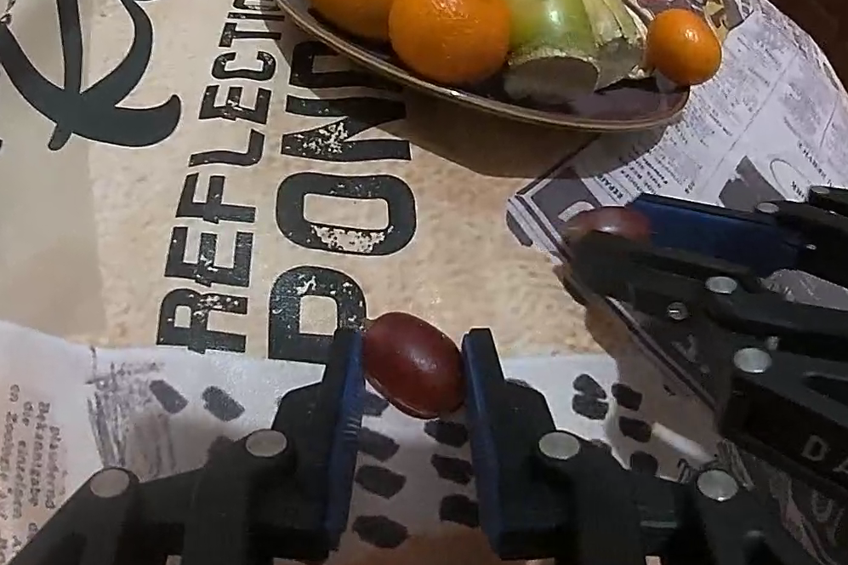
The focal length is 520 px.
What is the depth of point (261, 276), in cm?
13.6
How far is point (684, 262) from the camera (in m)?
0.12
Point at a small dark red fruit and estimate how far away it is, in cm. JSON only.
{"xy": [412, 364], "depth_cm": 12.0}
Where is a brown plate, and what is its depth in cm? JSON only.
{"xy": [634, 103], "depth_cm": 18.7}
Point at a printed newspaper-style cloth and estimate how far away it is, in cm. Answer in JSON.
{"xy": [58, 207], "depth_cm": 13.0}
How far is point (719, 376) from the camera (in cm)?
8.7
